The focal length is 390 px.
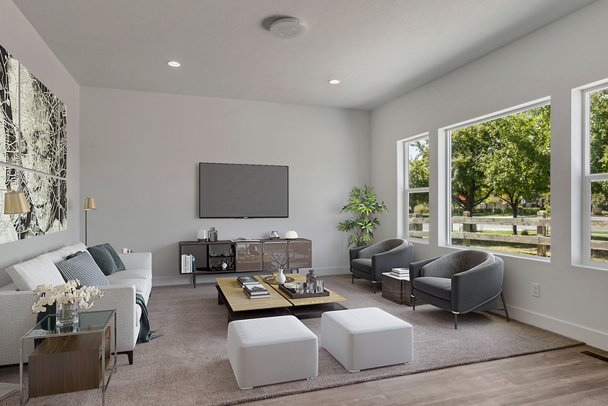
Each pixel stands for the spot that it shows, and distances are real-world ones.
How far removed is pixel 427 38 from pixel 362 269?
10.3 ft

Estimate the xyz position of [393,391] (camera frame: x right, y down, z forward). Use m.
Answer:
(0.57, 1.21, 2.48)

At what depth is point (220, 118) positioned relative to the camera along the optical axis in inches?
243

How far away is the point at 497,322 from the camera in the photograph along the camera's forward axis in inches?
156

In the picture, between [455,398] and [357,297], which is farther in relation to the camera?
[357,297]

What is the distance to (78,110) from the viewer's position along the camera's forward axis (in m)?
5.50

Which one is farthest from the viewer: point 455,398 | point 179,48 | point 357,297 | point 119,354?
point 357,297

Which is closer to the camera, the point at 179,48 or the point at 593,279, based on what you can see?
the point at 593,279

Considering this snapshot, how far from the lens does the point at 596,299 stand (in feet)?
10.8

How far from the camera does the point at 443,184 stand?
5302 mm

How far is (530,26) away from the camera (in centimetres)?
376

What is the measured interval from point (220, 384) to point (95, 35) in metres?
3.50

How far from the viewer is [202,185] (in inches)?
238

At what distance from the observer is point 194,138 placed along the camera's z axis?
19.8 feet

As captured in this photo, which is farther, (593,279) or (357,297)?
(357,297)

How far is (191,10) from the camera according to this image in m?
3.42

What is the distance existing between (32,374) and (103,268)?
2.19 m

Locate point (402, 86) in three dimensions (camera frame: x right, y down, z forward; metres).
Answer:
(1.40, -1.66, 5.62)

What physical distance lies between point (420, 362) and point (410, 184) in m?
3.69

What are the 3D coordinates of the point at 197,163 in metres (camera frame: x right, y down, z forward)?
(-1.66, -0.61, 6.06)

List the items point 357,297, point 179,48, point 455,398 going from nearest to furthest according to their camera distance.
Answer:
point 455,398, point 179,48, point 357,297

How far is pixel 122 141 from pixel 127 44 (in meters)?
1.95

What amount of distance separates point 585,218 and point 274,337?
3.01 metres
